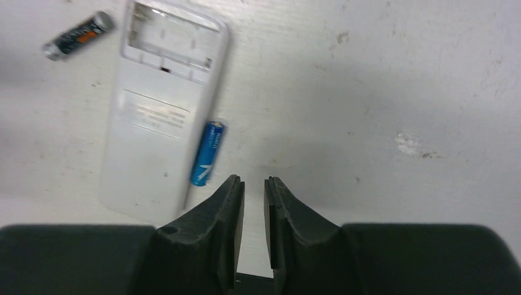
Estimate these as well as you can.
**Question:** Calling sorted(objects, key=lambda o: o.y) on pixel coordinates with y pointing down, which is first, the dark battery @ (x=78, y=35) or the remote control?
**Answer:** the dark battery

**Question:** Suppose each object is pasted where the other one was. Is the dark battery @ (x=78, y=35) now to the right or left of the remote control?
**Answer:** right

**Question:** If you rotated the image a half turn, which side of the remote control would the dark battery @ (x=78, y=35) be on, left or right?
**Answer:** right

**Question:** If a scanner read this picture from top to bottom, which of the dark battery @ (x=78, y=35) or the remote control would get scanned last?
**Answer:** the remote control

